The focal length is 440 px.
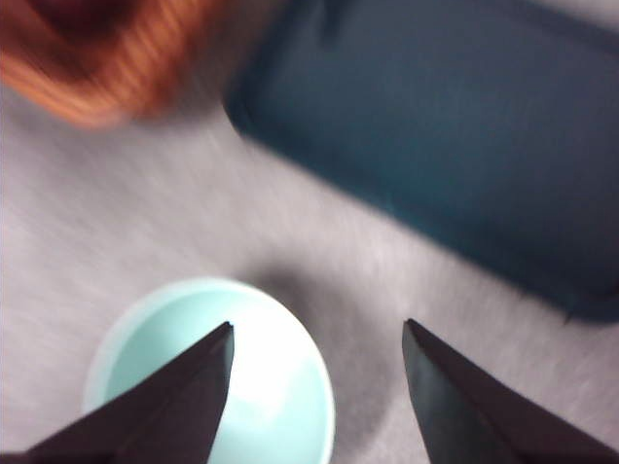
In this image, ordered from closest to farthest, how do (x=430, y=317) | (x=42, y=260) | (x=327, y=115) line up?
(x=430, y=317)
(x=327, y=115)
(x=42, y=260)

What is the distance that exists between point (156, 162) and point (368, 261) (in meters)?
0.159

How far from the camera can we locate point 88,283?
0.293m

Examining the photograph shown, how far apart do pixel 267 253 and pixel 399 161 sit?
98mm

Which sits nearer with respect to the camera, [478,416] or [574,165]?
[478,416]

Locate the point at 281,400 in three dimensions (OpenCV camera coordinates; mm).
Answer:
(-16, 96, 250)

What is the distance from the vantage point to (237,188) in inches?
11.25

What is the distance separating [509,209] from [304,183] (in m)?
0.121

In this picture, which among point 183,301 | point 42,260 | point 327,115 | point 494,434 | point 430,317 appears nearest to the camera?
point 494,434

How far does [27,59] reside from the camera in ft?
0.987

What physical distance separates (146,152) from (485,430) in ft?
0.933

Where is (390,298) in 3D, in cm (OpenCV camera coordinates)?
(4.7, 3.8, 25.2)

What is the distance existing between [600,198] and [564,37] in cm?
9.9

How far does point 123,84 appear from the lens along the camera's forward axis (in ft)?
0.793

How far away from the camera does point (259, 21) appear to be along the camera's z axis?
305 mm

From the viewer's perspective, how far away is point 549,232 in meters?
0.238

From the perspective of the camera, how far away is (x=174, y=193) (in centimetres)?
29.4

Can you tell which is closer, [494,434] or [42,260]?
[494,434]

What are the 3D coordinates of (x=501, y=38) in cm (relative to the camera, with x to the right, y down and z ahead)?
(11.6, -11.7, 26.4)

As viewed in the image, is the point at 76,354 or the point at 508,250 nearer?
the point at 508,250

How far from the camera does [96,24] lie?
30.8 cm

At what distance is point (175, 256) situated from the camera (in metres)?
0.285

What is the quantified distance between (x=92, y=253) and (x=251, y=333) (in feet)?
0.407
